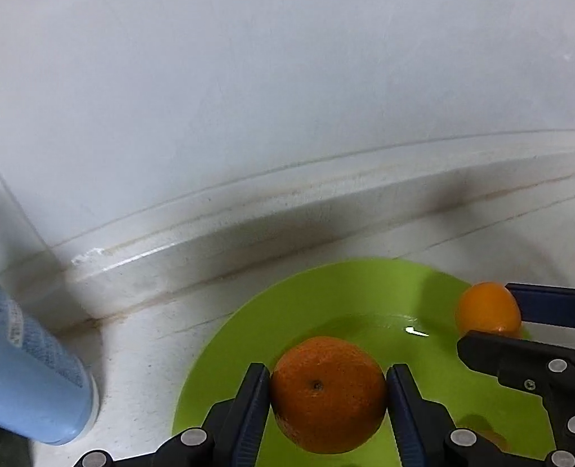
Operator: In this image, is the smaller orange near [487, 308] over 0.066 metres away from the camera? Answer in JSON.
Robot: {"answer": true}
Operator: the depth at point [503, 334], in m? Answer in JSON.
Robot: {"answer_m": 0.123}
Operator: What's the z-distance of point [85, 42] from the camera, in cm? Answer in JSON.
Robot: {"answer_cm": 11.0}
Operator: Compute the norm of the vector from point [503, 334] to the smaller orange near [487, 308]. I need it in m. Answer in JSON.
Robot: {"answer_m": 0.014}
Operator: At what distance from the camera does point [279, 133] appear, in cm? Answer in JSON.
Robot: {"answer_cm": 18.5}
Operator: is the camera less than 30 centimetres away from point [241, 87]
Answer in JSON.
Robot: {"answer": true}
